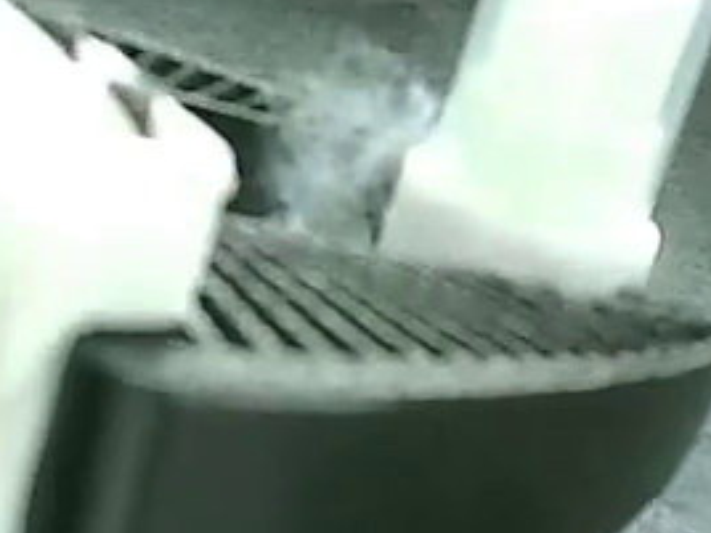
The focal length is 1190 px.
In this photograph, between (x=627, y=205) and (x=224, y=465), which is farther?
(x=627, y=205)

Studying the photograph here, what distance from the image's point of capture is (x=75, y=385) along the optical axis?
5.2cm

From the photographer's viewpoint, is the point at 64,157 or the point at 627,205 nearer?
the point at 64,157

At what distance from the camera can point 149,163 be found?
54 mm

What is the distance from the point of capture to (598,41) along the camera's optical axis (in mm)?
94

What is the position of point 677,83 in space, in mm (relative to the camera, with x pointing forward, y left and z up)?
(97, -26, 14)

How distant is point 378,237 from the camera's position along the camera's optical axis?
4.17 inches

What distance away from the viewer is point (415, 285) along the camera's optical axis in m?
0.078

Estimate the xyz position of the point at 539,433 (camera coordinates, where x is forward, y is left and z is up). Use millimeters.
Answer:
(70, -11, -10)

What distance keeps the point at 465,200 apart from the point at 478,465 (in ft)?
0.124

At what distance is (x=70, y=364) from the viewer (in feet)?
0.170

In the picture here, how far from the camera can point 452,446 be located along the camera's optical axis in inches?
2.53

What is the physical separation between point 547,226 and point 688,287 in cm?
21.3

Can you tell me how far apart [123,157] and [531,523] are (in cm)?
3.4

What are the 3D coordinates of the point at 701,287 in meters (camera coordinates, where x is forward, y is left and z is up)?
(0.300, -0.087, -0.005)

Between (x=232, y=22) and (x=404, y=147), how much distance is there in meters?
0.300

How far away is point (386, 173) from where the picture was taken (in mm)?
104

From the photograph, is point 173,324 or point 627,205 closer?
point 173,324

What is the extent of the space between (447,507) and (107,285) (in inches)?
0.93

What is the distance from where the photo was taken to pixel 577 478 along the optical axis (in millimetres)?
74

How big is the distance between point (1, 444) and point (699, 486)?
0.217m
